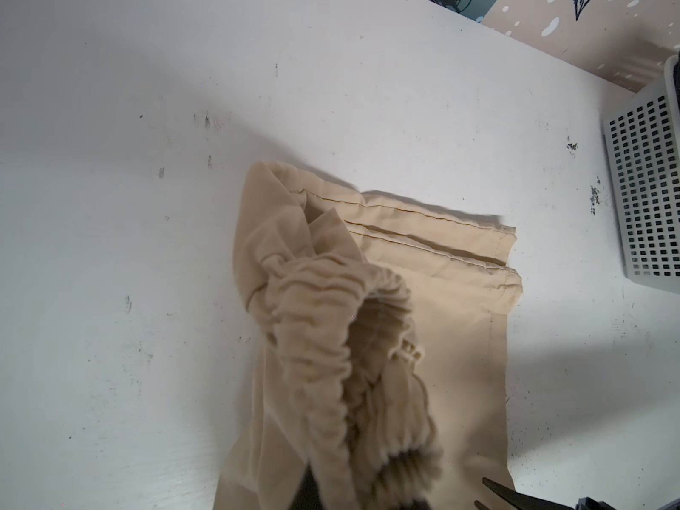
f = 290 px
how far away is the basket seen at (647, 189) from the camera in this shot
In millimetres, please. Estimated at 415 mm.
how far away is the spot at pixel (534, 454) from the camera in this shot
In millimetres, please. Estimated at 377 mm.
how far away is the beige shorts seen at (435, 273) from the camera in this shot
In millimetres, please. Estimated at 337 mm.
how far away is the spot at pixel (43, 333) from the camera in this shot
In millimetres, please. Estimated at 229 mm.
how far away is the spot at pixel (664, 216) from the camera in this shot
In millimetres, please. Estimated at 398 mm.
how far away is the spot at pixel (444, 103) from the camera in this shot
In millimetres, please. Estimated at 368 mm.
